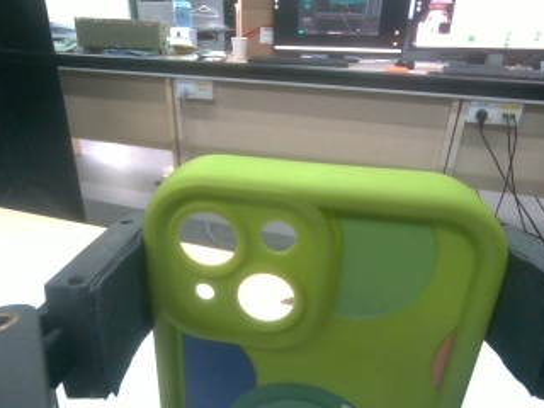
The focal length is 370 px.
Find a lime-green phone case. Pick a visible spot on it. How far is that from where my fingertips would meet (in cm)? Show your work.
Where the fingertips would meet: at (302, 226), depth ≈ 11.2 cm
Lime-green phone case: at (335, 318), depth ≈ 7.3 cm
Ahead = object depth - fingertip depth = 7.3 - 11.2 = -3.9 cm
Right of the fingertips ≈ 0.4 cm
Down from the fingertips ≈ 1.6 cm
Distance = sqrt(ahead^2 + right^2 + down^2) = sqrt((-3.9)^2 + 0.4^2 + 1.6^2) = 4.2 cm
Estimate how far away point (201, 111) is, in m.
1.646
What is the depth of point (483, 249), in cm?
6.6
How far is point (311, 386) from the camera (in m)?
0.079
